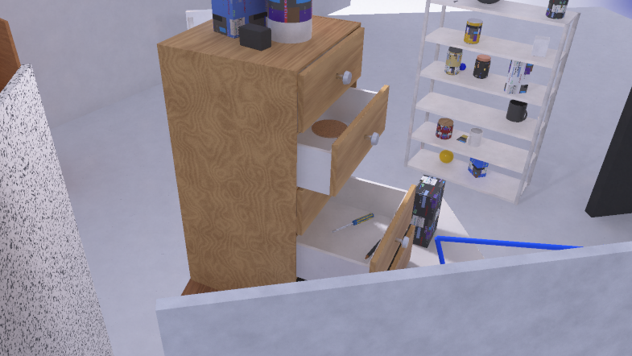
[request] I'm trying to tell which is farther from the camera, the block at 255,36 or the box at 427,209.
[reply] the box
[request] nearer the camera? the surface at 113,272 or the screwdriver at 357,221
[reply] the screwdriver at 357,221
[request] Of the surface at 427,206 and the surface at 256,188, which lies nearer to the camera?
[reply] the surface at 256,188
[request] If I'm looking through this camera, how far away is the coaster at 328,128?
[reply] roughly 1.22 m
